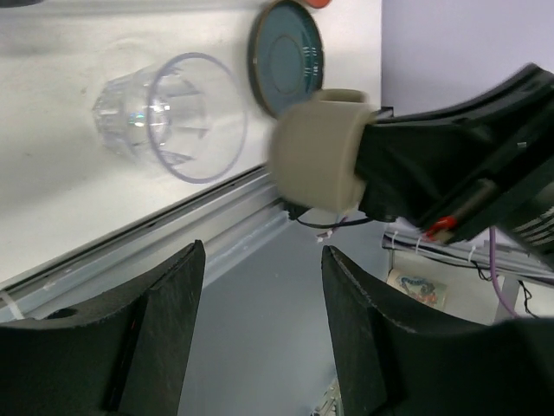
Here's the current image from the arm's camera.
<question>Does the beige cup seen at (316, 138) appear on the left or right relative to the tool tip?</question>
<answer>Right</answer>
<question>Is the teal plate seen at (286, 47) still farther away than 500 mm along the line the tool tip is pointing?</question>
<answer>No</answer>
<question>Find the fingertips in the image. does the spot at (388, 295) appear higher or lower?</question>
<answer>Lower</answer>
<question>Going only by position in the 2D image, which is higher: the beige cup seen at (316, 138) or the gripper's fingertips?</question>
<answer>The beige cup seen at (316, 138)</answer>
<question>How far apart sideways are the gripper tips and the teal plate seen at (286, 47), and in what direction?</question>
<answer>Right by 1.4 cm</answer>
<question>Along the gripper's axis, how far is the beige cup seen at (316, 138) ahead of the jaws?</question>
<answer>Approximately 6.6 cm</answer>
